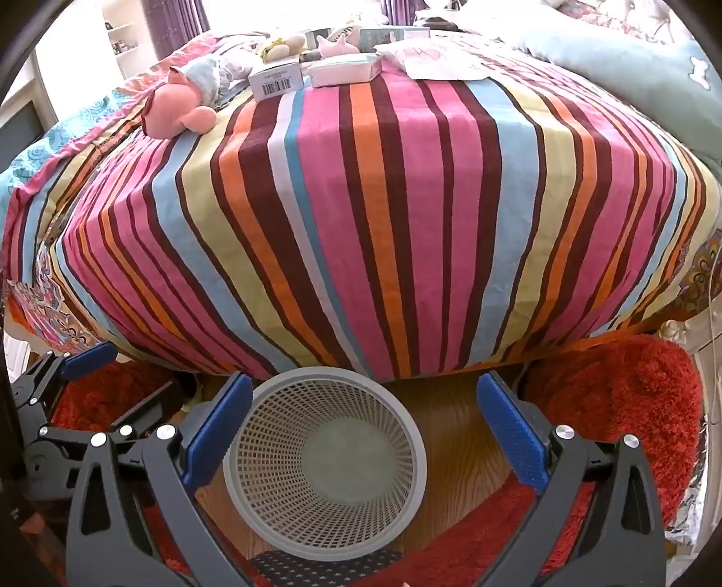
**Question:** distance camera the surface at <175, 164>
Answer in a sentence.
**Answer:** The surface at <175, 164> is at a depth of 17.8 centimetres.

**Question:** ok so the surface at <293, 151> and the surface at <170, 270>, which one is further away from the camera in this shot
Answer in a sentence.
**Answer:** Ranking the surface at <293, 151> and the surface at <170, 270> by depth, the farther comes out as the surface at <170, 270>.

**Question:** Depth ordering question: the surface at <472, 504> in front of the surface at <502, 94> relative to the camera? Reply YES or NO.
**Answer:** NO

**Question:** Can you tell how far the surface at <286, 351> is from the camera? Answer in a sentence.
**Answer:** The camera sees the surface at <286, 351> at a depth of 33.3 centimetres.

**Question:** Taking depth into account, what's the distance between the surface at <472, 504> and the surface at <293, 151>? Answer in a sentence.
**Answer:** The real-world distance between the surface at <472, 504> and the surface at <293, 151> is approximately 58.0 centimetres.

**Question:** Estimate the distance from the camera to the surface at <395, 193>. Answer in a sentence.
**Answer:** The depth of the surface at <395, 193> is 17.5 centimetres.

